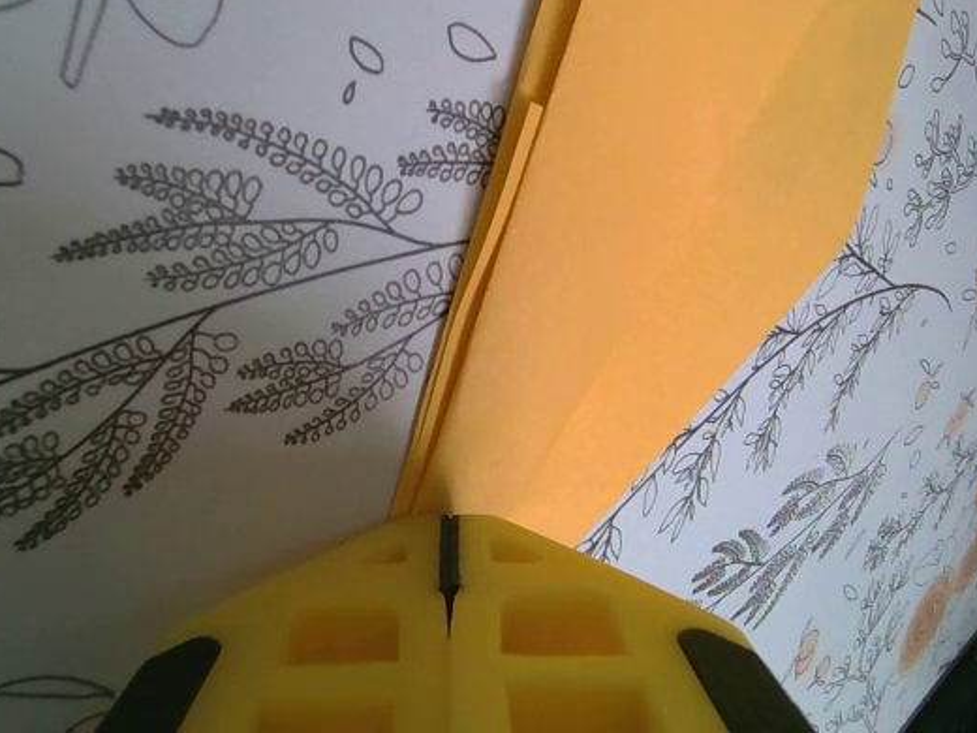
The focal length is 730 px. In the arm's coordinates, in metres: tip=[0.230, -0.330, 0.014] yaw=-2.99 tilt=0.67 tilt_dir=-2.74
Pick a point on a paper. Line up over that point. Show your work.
Paper: pixel (709, 170)
Where the gripper would land: (437, 543)
Offset right in the picture ≈ 0.050 m
Offset up in the picture ≈ 0.044 m
Picture right, in the arm's axes = (cos(yaw), sin(yaw)) = (cos(-2.99), sin(-2.99)) = (-0.989, -0.151)
Picture up, in the arm's axes = (-sin(yaw), cos(yaw)) = (0.151, -0.989)
Move = offset right · picture right + offset up · picture up = 0.050 · (-0.989, -0.151) + 0.044 · (0.151, -0.989) = (-0.043, -0.051) m
Goal = tip + move = (0.230, -0.330) + (-0.043, -0.051) = (0.187, -0.381) m
Distance to move = √((-0.043)² + (-0.051)²) = 0.067 m
Lined up already (within 0.02 m)? 0.067 ≥ 0.02, so no
